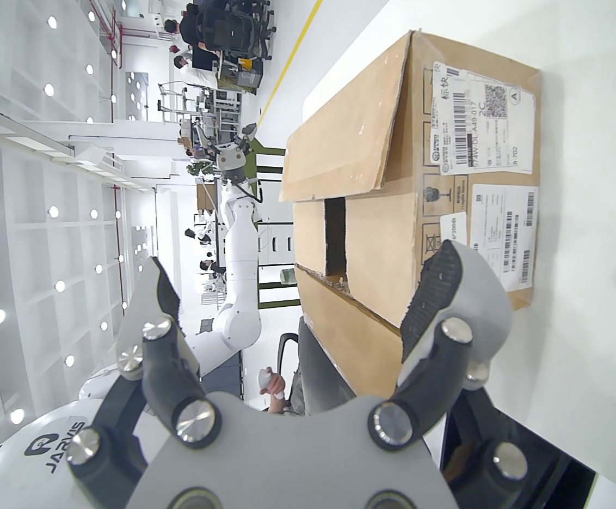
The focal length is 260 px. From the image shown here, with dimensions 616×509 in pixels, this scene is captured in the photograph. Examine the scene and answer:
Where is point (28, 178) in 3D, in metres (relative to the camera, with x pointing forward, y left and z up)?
(4.254, 5.148, 1.377)

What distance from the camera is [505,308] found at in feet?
0.250

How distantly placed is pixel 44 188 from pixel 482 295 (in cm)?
703.9

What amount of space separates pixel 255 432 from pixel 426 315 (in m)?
0.061

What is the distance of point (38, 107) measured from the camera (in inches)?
161.62

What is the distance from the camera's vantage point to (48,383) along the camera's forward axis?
4.511 m

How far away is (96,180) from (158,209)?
1.680 meters

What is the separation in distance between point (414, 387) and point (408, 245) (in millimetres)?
157

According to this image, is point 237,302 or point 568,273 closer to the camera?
point 568,273

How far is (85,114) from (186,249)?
12.210ft

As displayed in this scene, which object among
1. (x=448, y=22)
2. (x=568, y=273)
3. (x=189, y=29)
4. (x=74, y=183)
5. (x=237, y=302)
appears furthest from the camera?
(x=74, y=183)

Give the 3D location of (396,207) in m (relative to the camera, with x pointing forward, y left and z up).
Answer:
(0.217, -0.073, 0.039)

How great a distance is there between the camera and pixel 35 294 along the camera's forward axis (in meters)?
4.383

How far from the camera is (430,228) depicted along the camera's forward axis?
0.208 metres

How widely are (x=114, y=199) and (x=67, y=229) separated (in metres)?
1.884

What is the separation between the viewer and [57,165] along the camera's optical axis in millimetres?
4936

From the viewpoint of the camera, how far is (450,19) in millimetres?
303

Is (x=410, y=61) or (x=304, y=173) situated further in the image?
(x=304, y=173)

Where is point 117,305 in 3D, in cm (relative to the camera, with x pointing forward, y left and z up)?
(672.9, 513.9, -137.1)

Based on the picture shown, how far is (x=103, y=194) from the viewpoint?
6.359m

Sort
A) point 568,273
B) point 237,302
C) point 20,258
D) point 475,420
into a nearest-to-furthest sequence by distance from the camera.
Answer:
point 475,420 → point 568,273 → point 237,302 → point 20,258

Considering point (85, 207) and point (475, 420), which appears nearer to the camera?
point (475, 420)

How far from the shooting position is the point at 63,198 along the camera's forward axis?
200.69 inches
